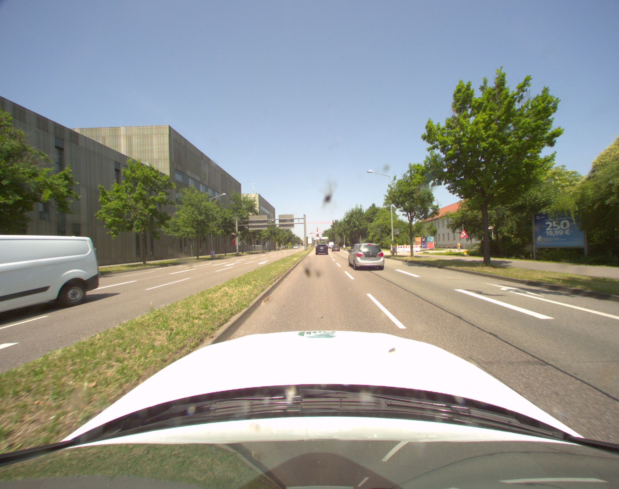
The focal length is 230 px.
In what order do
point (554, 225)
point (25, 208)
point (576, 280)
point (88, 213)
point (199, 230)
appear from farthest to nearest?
point (199, 230)
point (88, 213)
point (554, 225)
point (25, 208)
point (576, 280)

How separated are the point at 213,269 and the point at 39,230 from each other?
17.3 meters

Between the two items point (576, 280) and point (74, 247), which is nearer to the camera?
point (74, 247)

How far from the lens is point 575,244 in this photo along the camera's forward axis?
15.4 metres

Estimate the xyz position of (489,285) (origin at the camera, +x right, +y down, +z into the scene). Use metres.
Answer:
(6.09, 1.46, 8.01)

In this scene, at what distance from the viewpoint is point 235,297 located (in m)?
5.61

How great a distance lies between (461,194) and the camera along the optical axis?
12476 millimetres

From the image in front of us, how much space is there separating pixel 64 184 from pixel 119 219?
858 centimetres

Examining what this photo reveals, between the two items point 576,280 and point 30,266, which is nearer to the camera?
point 30,266

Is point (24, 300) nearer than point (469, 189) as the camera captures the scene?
Yes

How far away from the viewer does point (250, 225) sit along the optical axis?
163ft

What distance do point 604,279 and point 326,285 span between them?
9598 mm

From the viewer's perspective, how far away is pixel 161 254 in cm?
3535

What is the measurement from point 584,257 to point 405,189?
12077 millimetres

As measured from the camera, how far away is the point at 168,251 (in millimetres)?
36960

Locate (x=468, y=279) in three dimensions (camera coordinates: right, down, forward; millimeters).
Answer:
(6389, 1470, 9556)

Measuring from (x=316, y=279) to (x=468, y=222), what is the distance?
2084 centimetres

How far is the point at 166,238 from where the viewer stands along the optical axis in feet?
120

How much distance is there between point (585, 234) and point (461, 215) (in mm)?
9409

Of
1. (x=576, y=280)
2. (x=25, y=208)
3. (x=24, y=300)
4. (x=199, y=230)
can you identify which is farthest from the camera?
(x=199, y=230)

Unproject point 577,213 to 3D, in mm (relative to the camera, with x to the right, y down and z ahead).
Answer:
(15714, -1759, 13798)

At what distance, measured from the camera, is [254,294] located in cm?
611

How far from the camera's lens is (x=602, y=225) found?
43.2ft
